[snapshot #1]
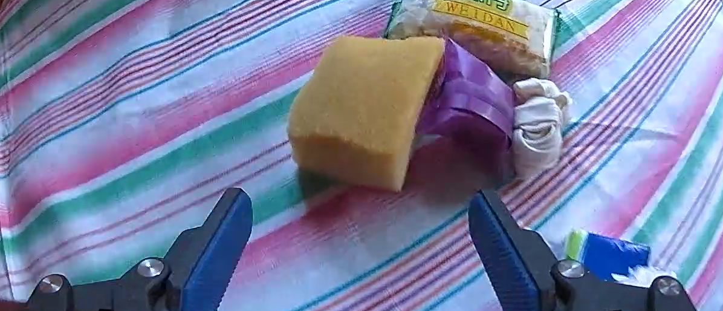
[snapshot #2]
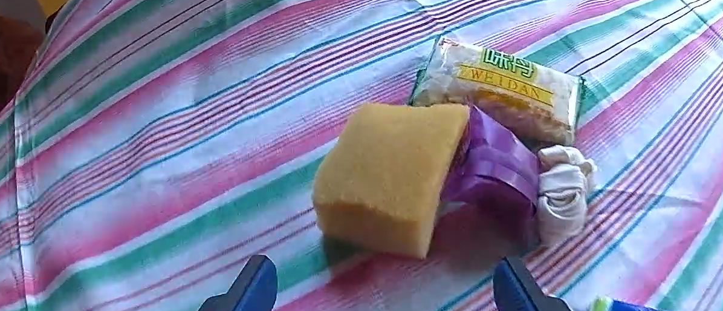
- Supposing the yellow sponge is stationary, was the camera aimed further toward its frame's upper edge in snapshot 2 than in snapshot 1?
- yes
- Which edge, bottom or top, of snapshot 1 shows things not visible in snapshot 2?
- bottom
